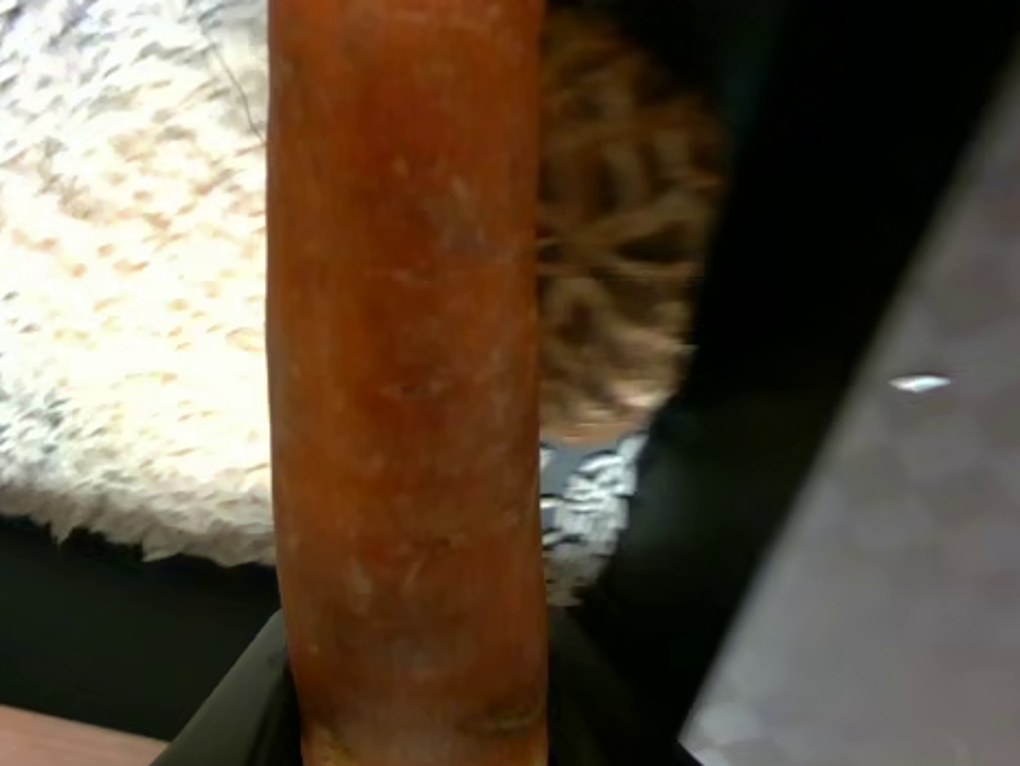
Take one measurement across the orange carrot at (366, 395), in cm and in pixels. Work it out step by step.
Real size ≈ 2.8 cm
Endpoints: (271, 396), (536, 394)
Apparent size = √((536 − 271)² + (396 − 394)²) = 265 px
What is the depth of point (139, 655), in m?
0.146
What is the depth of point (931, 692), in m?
0.153
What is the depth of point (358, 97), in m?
0.065
